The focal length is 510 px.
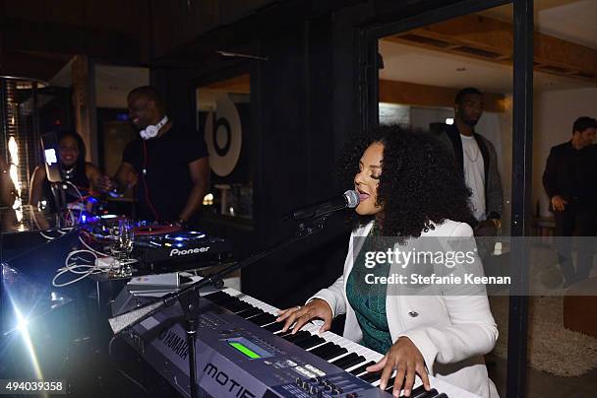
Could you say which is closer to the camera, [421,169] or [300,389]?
[300,389]

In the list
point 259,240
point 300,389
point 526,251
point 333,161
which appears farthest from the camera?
point 259,240

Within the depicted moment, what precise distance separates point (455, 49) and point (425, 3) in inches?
106

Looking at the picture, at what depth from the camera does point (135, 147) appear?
3.58 meters

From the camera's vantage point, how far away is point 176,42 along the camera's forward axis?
3.96 meters

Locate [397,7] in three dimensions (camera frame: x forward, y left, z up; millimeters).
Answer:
(2668, -519, 1000)

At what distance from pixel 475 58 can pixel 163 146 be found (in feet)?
11.3

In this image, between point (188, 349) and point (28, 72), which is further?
point (28, 72)

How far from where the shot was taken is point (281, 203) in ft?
12.3

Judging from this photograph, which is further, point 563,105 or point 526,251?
point 563,105

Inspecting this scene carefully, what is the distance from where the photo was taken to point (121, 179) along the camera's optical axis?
10.9 ft

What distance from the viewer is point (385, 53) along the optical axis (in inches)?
229

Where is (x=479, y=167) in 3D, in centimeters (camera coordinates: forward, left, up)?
(370, -131, 22)

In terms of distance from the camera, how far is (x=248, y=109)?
14.3 ft

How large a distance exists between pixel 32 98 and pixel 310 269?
79.9 inches

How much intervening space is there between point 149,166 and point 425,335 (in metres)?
2.55

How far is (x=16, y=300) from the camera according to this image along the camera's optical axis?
1.59 meters

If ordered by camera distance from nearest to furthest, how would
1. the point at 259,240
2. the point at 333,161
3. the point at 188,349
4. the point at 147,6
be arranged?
the point at 188,349 < the point at 333,161 < the point at 259,240 < the point at 147,6

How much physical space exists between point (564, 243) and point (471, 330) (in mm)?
4676

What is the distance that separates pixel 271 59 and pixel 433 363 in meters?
2.87

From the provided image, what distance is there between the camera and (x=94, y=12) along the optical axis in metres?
4.87

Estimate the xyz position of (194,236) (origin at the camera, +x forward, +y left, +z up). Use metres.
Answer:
(2.09, 0.43, -0.16)

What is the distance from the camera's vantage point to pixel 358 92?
10.1ft
